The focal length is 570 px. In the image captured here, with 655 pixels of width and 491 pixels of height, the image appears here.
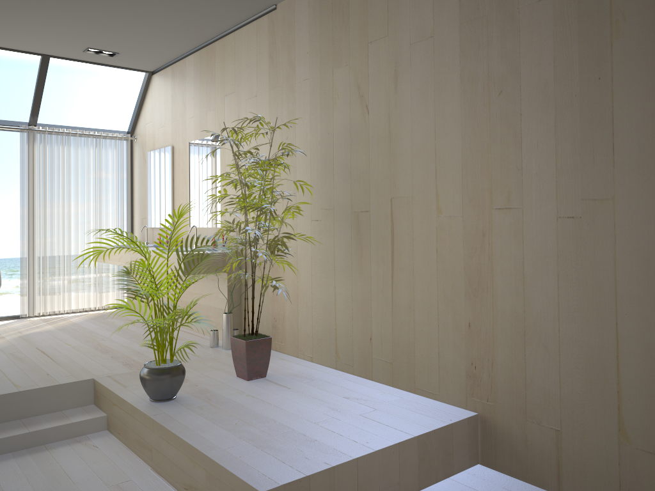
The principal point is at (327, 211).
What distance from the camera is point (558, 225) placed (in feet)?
8.71

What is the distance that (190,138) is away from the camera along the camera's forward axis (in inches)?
225

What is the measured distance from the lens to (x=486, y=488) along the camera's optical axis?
2.72m

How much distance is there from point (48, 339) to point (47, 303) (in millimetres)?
1297

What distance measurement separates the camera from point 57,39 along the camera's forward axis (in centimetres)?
529

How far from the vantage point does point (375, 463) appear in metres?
2.52

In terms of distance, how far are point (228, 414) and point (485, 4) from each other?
8.42ft

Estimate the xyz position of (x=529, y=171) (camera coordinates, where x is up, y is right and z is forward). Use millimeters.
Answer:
(199, 988, 2773)

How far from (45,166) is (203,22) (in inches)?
106

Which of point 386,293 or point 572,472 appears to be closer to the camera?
point 572,472

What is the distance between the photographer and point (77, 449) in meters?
3.24

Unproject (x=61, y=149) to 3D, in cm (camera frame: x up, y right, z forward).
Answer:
(70, -301, 639)

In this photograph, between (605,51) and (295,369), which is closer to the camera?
(605,51)

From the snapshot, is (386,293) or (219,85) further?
(219,85)

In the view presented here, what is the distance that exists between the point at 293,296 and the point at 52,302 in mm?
3414

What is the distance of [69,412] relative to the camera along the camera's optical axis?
3595 mm

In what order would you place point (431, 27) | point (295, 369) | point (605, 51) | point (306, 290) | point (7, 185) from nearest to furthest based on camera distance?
point (605, 51), point (431, 27), point (295, 369), point (306, 290), point (7, 185)

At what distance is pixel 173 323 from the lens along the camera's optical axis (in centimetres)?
333

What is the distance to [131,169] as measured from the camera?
6.94 metres

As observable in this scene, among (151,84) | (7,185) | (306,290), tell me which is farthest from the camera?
(7,185)

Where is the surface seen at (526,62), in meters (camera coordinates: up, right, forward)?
(0.74, 0.98, 2.79)

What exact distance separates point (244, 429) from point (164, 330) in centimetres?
69

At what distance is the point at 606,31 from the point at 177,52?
14.2 ft
